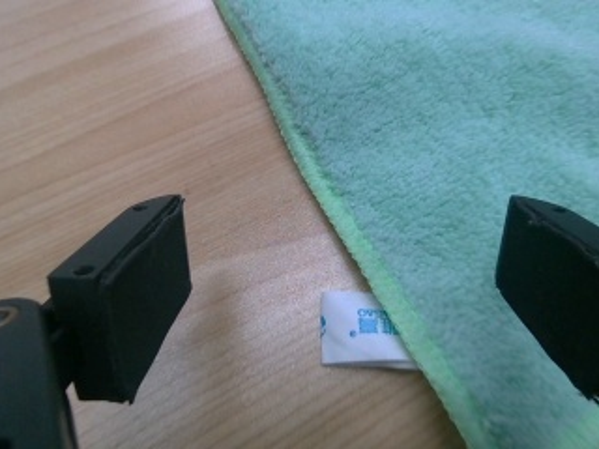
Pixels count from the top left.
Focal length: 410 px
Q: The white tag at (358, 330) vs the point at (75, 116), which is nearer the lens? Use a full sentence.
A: In the depth comparison of the white tag at (358, 330) and the point at (75, 116), the closer one is the white tag at (358, 330).
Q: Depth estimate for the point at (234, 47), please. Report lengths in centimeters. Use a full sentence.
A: The point at (234, 47) has a depth from the camera of 16.0 centimeters.
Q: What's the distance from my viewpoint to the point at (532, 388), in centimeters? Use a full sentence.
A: The camera is separated from the point at (532, 388) by 9.5 centimeters.
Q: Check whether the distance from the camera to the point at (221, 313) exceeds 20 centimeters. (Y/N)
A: N.
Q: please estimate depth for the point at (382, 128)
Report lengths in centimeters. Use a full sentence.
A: The range from the camera to the point at (382, 128) is 13.4 centimeters.
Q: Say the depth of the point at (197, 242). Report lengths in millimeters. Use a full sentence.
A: The point at (197, 242) is at a depth of 127 millimeters.
